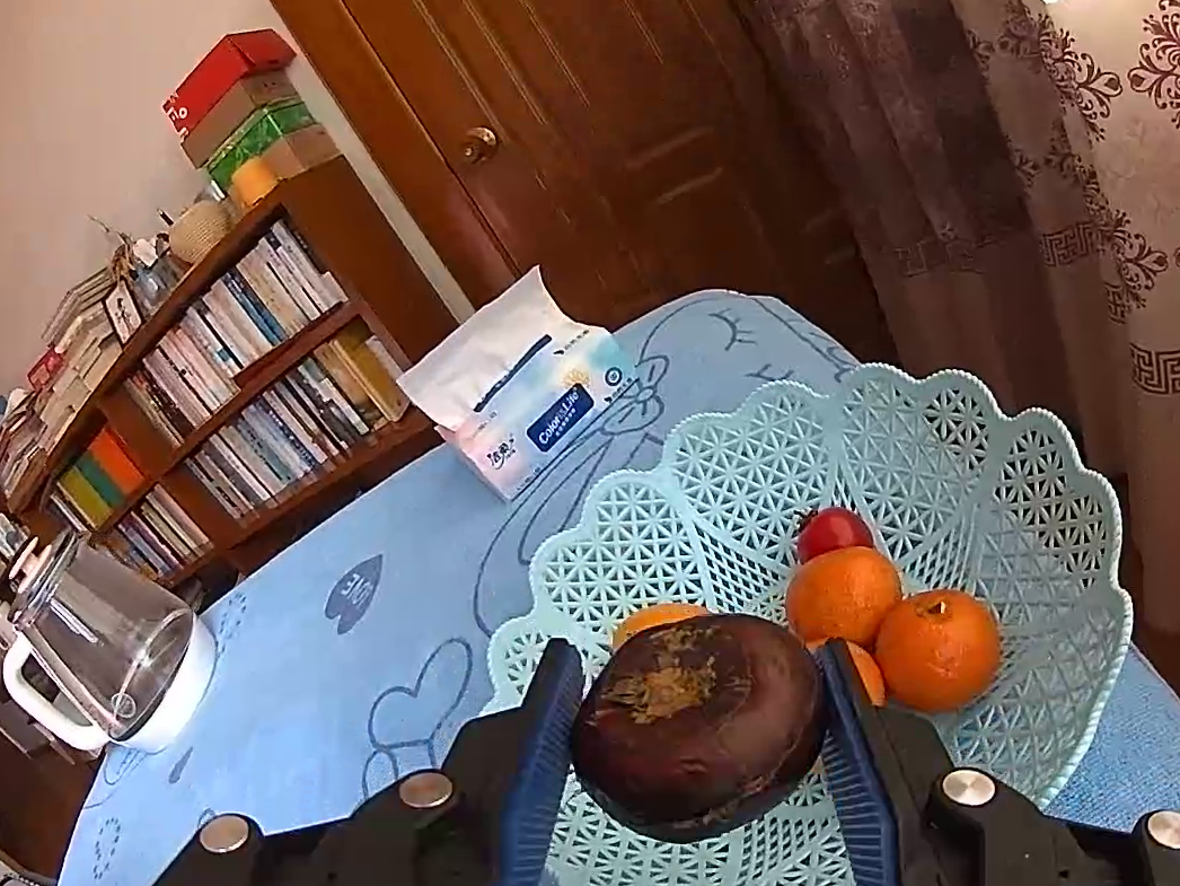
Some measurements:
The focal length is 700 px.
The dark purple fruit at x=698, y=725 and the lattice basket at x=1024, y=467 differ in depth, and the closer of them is the dark purple fruit.
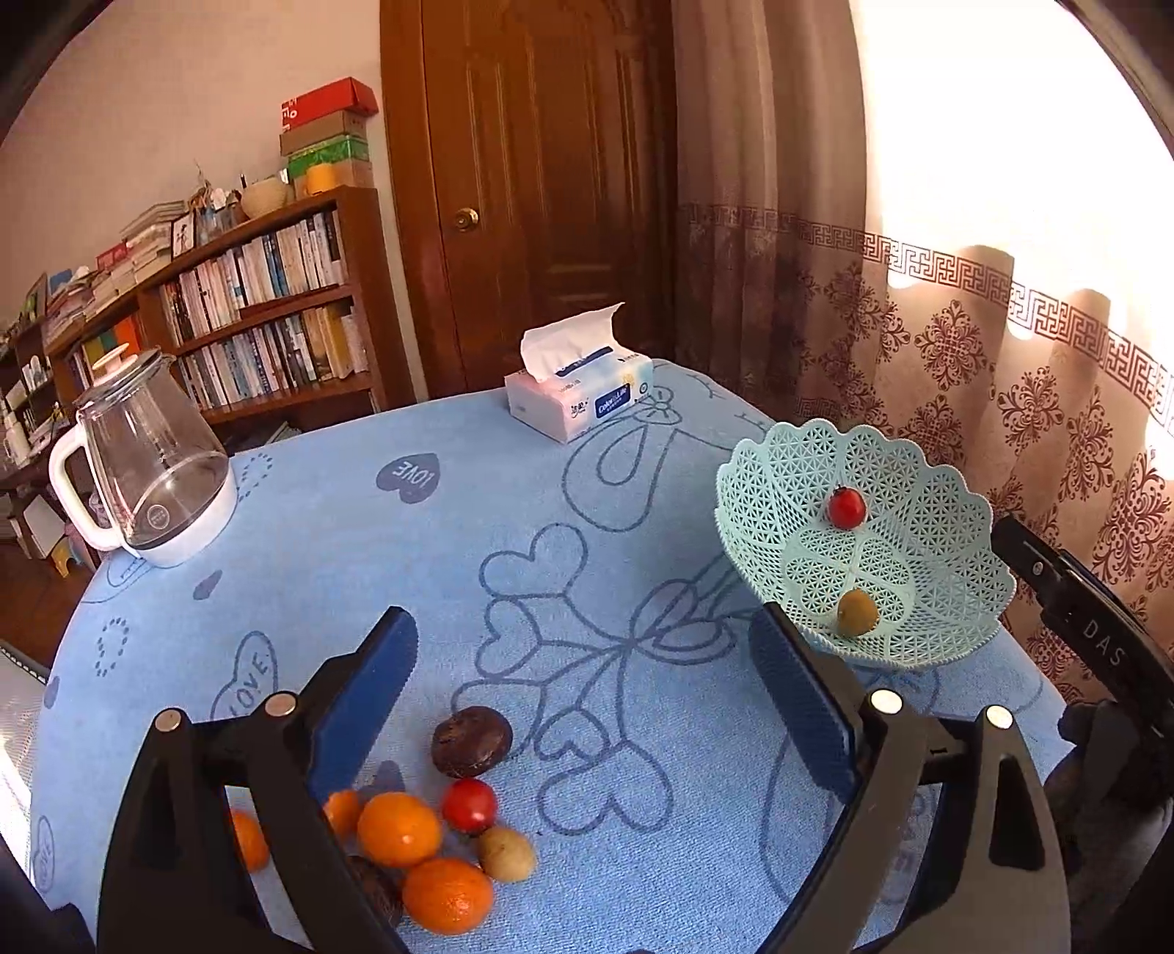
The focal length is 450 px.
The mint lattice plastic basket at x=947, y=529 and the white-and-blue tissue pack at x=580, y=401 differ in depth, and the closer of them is the mint lattice plastic basket.
